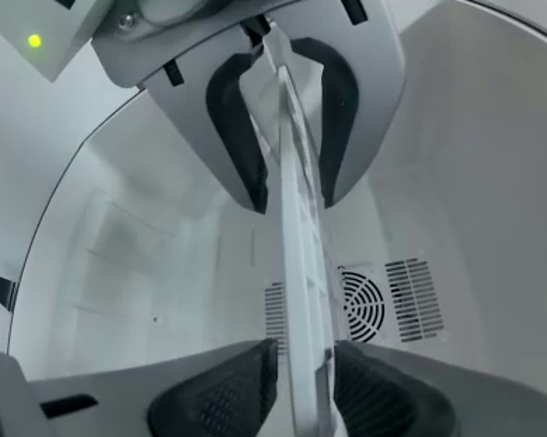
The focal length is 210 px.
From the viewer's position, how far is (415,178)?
246 millimetres

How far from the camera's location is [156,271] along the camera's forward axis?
0.949ft

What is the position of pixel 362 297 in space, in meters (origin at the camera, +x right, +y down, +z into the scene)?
(0.095, 0.085, 0.205)

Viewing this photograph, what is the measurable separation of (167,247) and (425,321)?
1.175 ft

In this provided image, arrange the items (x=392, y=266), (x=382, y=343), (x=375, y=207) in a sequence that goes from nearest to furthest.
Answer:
(x=382, y=343) → (x=392, y=266) → (x=375, y=207)

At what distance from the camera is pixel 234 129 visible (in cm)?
9.1

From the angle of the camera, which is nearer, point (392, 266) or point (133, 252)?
point (392, 266)

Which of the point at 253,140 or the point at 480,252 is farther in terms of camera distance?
the point at 480,252

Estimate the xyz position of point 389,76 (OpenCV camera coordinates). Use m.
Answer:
(0.039, -0.051, 0.062)

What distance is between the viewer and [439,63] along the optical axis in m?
0.132

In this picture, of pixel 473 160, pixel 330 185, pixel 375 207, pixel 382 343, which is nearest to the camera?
pixel 330 185

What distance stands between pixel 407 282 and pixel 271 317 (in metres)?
0.163

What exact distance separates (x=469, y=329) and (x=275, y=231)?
260mm

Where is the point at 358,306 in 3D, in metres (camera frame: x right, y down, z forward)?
(0.090, 0.093, 0.203)

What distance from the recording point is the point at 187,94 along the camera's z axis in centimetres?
7.2

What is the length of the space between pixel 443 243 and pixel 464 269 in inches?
1.55

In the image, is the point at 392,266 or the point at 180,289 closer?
the point at 392,266

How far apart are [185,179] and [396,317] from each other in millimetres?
312

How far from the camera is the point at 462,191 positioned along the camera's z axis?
6.41 inches

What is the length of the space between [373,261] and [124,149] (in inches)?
13.01

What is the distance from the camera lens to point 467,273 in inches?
6.40

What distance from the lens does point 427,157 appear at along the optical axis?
0.218 metres

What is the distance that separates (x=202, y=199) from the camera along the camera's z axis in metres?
0.326
